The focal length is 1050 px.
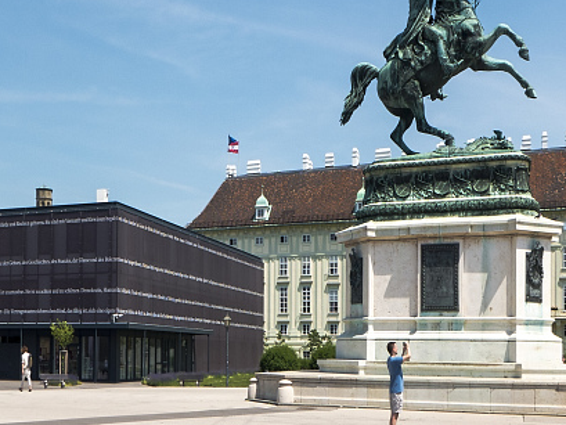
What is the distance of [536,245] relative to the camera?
27809 millimetres

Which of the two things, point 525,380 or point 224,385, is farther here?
point 224,385

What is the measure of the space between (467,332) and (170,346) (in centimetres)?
4698

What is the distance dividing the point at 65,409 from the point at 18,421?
5357 millimetres

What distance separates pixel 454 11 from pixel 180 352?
47.3m

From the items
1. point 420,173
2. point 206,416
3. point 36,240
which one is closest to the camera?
point 206,416

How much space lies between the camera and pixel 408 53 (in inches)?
1226

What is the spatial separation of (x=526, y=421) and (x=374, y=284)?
262 inches

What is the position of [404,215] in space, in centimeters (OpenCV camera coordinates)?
(333, 7, 2916)

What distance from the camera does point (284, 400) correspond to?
2796cm

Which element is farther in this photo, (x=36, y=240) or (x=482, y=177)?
(x=36, y=240)

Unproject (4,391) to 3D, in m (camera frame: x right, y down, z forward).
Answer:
(-11.38, 7.32, 42.75)

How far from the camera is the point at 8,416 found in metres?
25.8

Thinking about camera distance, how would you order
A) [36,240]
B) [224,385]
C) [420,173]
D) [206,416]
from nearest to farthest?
[206,416] < [420,173] < [224,385] < [36,240]

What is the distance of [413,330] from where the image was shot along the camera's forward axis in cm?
2817

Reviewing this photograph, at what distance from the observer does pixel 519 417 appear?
2461 centimetres

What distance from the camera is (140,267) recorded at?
6565 centimetres

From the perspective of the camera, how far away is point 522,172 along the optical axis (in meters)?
28.9

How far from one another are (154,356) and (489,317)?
4432 cm

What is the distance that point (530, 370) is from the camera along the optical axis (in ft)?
86.8

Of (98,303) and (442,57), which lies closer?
(442,57)

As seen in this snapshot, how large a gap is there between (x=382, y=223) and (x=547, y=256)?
4.41m

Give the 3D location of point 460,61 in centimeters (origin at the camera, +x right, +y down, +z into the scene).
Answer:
(508, -434, 3051)
